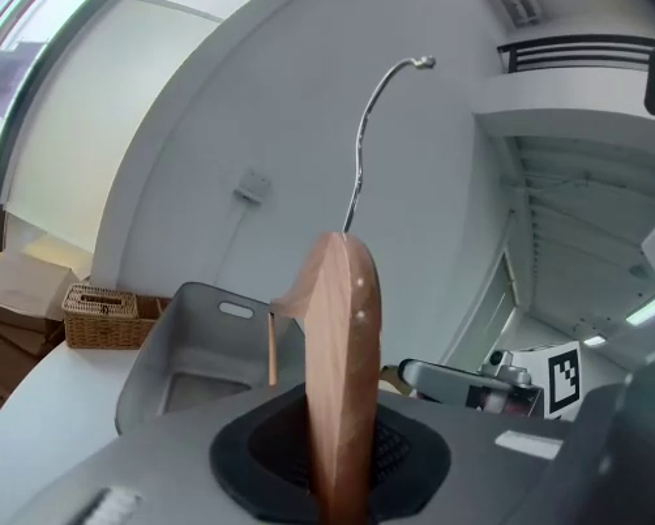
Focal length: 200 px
Say which is more distant from the camera: the spot at pixel [429, 376] or the spot at pixel [424, 127].
Between the spot at pixel [429, 376] and the spot at pixel [424, 127], the one lying at greater depth is the spot at pixel [424, 127].

Could you estimate how far the spot at pixel [364, 400] is from the camera?
The spot at pixel [364, 400] sits 6.1 centimeters from the camera.

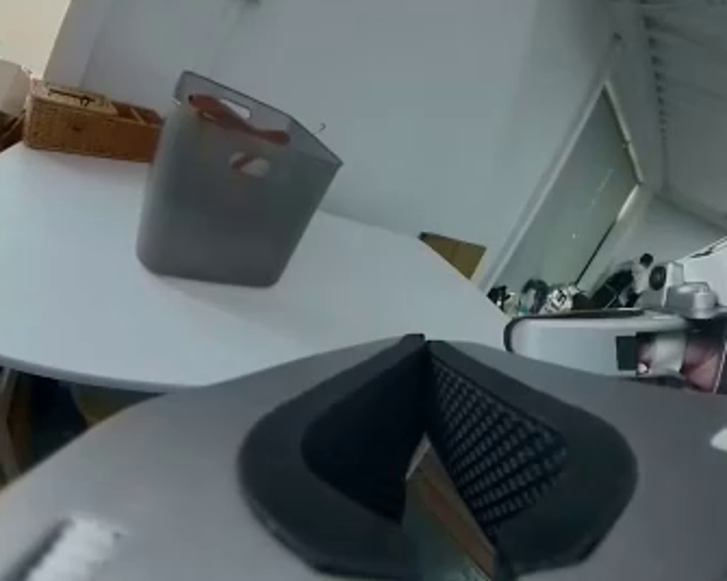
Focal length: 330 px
Say which is more distant from the camera: the spot at pixel [623, 94] or the spot at pixel [593, 165].
Between the spot at pixel [623, 94] and the spot at pixel [593, 165], the one lying at greater depth is the spot at pixel [593, 165].

Could you estimate how far the container at [231, 202] is from the camera?
The container at [231, 202] sits 42.0 centimeters from the camera.

